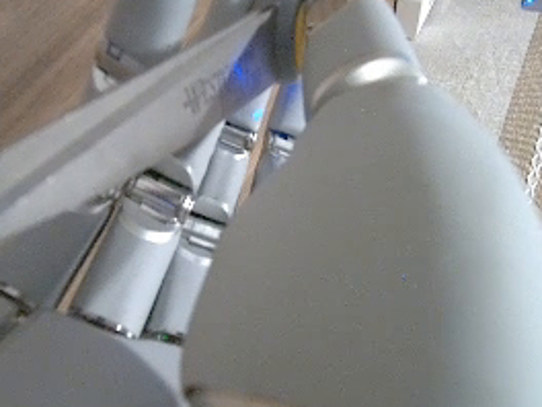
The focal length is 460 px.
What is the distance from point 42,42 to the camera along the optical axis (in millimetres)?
220

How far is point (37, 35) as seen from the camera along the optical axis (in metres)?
0.22

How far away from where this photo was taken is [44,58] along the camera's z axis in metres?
0.22

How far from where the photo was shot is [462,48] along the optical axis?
2.787 ft

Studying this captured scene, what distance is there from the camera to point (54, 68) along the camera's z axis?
0.758 feet

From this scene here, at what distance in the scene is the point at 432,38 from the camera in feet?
2.90

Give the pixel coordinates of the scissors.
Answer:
(130, 136)

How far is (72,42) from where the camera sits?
23.7cm
